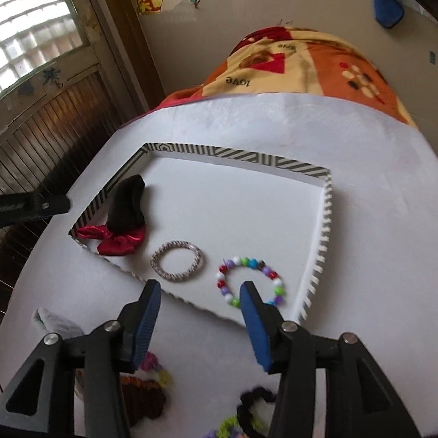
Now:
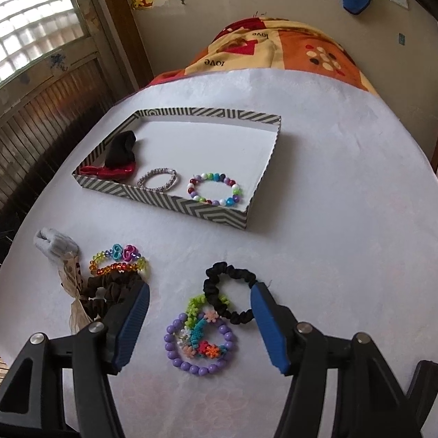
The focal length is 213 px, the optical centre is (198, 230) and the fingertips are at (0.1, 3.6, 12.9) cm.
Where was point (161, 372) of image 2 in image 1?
out of view
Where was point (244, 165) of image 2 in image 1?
[286, 244]
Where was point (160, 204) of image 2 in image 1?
[183, 299]
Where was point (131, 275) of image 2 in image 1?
[153, 391]
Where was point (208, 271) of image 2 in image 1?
[242, 397]
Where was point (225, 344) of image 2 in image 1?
out of view
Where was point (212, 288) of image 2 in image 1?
[245, 415]
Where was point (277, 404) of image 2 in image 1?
out of view
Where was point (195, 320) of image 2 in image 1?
out of view
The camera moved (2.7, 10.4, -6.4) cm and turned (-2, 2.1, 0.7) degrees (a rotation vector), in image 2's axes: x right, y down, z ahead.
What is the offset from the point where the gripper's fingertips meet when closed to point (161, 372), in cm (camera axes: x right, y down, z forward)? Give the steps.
In image 1: out of view, so can't triangulate
Depth ≈ 17.7 cm
Right of the camera ≈ -3.7 cm
Down from the camera ≈ 14.2 cm
From the fingertips = (right, down, depth) - fingertips = (-3.7, 14.2, 17.7) - (0.1, 3.6, 12.9) = (-3.8, 10.6, 4.8) cm
Between the fingers? no
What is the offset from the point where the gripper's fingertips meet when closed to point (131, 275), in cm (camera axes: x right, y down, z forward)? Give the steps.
In image 1: (153, 391)
Lens distortion: too large to triangulate
Depth ≈ 22.8 cm
Right of the camera ≈ -7.5 cm
Down from the camera ≈ 5.0 cm
From the fingertips = (right, down, depth) - fingertips = (-7.5, 5.0, 22.8) - (0.1, 3.6, 12.9) = (-7.6, 1.4, 9.9) cm
Between the fingers? no
